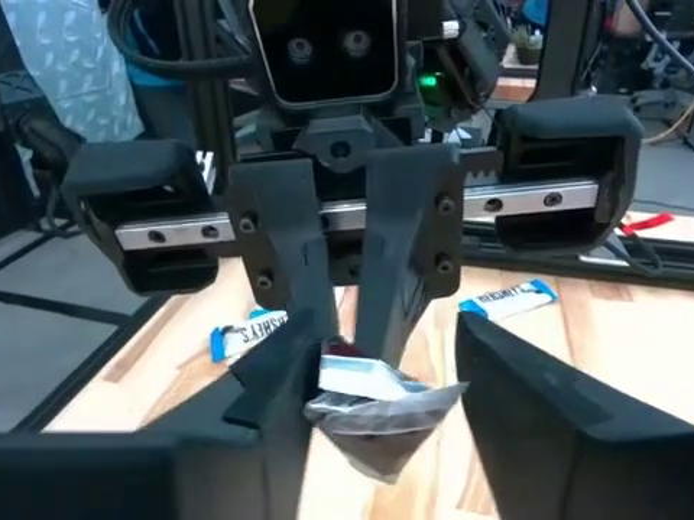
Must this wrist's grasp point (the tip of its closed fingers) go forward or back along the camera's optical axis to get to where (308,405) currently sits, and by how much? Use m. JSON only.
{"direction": "back", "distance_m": 0.021}

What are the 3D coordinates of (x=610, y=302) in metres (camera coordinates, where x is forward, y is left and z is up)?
(0.450, -0.255, -0.041)

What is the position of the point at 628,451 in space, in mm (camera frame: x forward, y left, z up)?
(53, -32, -22)

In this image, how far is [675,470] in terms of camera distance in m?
0.046

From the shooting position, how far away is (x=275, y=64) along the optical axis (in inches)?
5.98

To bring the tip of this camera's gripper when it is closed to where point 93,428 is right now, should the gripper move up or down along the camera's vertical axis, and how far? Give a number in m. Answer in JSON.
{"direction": "down", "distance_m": 0.100}

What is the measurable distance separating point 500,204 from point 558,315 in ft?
1.040

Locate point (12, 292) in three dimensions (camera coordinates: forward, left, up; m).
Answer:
(1.991, 1.412, -0.138)

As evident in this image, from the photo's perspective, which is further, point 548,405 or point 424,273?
point 424,273

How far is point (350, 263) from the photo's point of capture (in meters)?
0.170

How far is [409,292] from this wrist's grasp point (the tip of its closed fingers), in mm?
38

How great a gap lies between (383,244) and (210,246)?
7.8 centimetres

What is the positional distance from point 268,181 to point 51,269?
240.8 centimetres

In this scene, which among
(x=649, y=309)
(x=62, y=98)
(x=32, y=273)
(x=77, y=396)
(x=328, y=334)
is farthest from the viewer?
(x=62, y=98)

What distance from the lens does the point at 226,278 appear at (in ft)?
1.631

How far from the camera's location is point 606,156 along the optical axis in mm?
154

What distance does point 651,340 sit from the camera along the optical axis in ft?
1.317

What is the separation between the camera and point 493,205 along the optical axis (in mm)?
163

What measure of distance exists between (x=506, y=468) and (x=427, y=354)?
317 mm

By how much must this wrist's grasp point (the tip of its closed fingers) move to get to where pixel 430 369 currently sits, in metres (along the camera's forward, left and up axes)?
(0.270, -0.055, -0.070)

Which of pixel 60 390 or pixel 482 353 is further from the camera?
pixel 60 390

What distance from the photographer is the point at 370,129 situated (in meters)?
0.159

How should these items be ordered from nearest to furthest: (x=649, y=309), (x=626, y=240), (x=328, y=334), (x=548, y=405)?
(x=548, y=405) → (x=328, y=334) → (x=649, y=309) → (x=626, y=240)

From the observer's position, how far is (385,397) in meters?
0.089

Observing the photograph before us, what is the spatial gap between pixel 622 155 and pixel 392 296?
91mm

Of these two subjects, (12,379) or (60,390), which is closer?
(60,390)

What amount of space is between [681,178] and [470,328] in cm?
335.7
